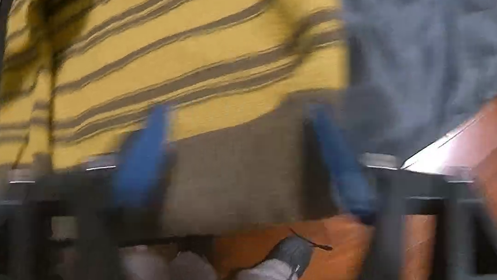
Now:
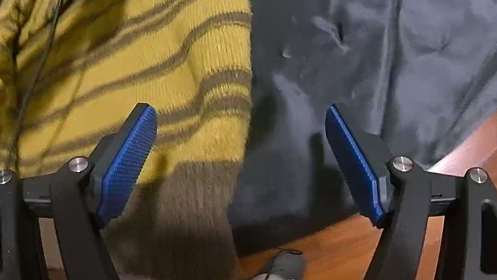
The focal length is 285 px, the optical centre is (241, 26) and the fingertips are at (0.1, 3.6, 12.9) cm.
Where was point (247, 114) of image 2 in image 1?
[350, 47]
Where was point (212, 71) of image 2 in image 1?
[314, 9]
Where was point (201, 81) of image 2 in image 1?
[300, 20]
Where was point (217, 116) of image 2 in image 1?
[325, 47]
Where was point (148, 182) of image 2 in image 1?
[228, 128]
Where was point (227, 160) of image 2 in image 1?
[338, 86]
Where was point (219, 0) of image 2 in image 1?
out of view
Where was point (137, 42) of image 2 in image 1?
out of view
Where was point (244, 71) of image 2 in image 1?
[343, 12]
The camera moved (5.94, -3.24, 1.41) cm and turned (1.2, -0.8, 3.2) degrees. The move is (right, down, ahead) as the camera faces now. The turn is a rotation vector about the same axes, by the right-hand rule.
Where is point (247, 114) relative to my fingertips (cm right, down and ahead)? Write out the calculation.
In image 1: (350, 47)
Lens distortion: small
With the camera's turn undone = (350, 47) rotated by (-1.2, 0.8, -3.2) degrees = (356, 47)
Disparity in x = 356 − 247 = 109 px
Pixels from centre = 356 − 241 = 115 px
Depth = (focal length × move right − pixels from centre × move ahead) ÷ disparity = (285 × 5.94 − 115 × 1.41) ÷ 109 = (1692.9 − 162.15) ÷ 109 = 1530.75 ÷ 109 = 14.0 cm
Right of the camera ≈ 0.3 cm
Down from the camera ≈ 4.5 cm
From the fingertips = (right, down, depth) − fingertips = (0.3, 4.5, 14.0) − (0.1, 3.6, 12.9) = (0.2, 0.9, 1.1) cm
Would closing now pinch that exact spot? maybe
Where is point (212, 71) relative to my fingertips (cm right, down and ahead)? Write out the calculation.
In image 1: (314, 9)
Lens distortion: small
With the camera's turn undone = (314, 9) rotated by (-1.2, 0.8, -3.2) degrees = (317, 11)
Disparity in x = 317 − 212 = 105 px
Pixels from centre = 317 − 241 = 76 px
Depth = (focal length × move right − pixels from centre × move ahead) ÷ disparity = (285 × 5.94 − 76 × 1.41) ÷ 105 = (1692.9 − 107.16) ÷ 105 = 1585.74 ÷ 105 = 15.1 cm
Right of the camera = (x − centre x) × depth ÷ focal length = (212 − 241) × 15.1 ÷ 285 = -1.5 cm
Down from the camera = (y − centre y) × depth ÷ focal length = (71 − 26) × 15.1 ÷ 285 = 2.4 cm
From the fingertips = (right, down, depth) − fingertips = (-1.5, 2.4, 15.1) − (0.1, 3.6, 12.9) = (-1.6, -1.2, 2.2) cm
Would closing now pinch that exact spot? no
